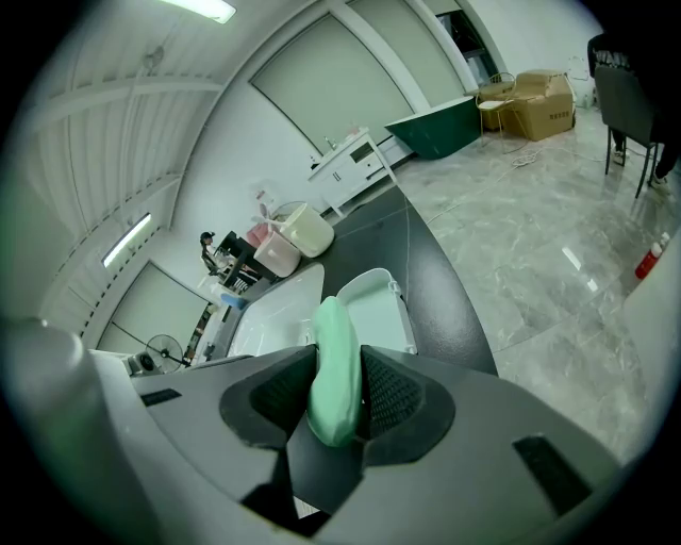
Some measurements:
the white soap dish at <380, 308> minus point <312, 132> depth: -1.8 metres
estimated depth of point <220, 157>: 2.1 metres
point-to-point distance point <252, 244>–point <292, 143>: 1.7 metres
